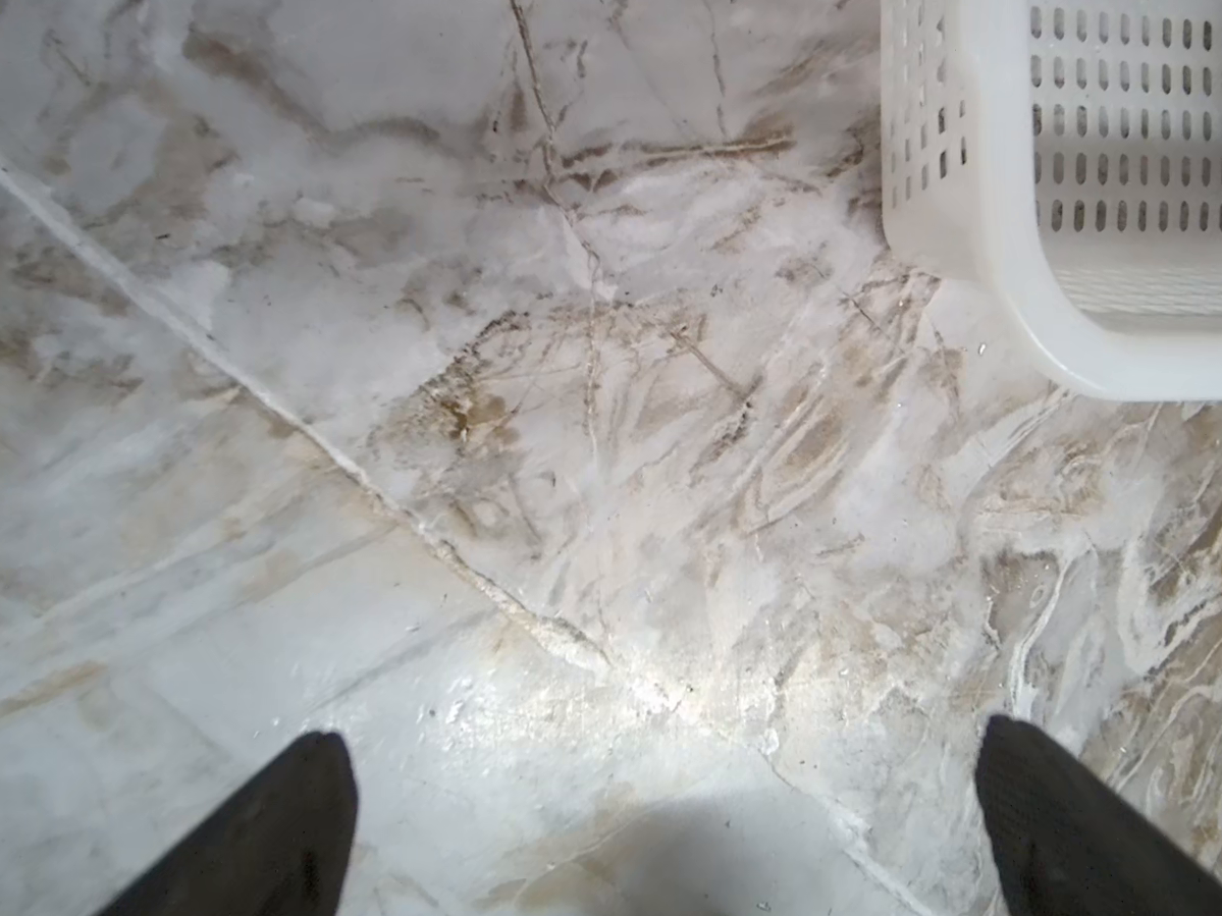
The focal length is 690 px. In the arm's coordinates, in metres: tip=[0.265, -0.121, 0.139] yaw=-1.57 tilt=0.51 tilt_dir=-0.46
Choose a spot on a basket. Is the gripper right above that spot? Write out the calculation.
Basket: at (1076, 91)
Where the gripper would land: (573, 532)
Offset right in the picture ≈ 0.179 m
Offset up in the picture ≈ 0.141 m
Picture right, in the arm's axes = (cos(yaw), sin(yaw)) = (cos(-1.57), sin(-1.57)) = (0.001, -1.000)
Picture up, in the arm's axes = (-sin(yaw), cos(yaw)) = (1.000, 0.001)
Move = offset right × picture right + offset up × picture up = 0.179 × (0.001, -1.000) + 0.141 × (1.000, 0.001) = (0.141, -0.179) m
Target = tip + move = (0.265, -0.121) + (0.141, -0.179) = (0.406, -0.300) m
Distance to move = √(0.141² + (-0.179)²) = 0.228 m
Lined up (within 0.02 m)? 0.228 ≥ 0.02, so no
